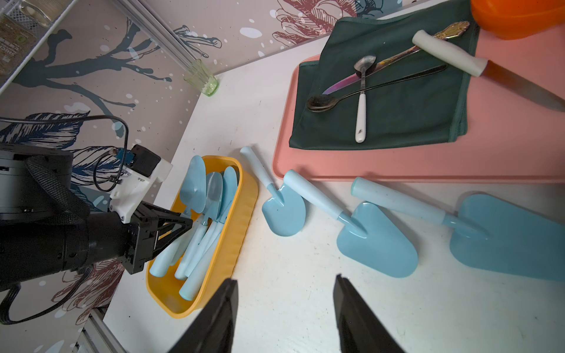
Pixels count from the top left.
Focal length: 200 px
If the green cloth at pixel (416, 111) is the target, which direction of camera turn would correct the aim, left or right?
right
Would the knife at pixel (479, 66) mostly fit inside a crop of the image's left half?
no
To line up the gripper with the knife at pixel (479, 66), which way, left or right, should the gripper be moved in the camera's view?
right
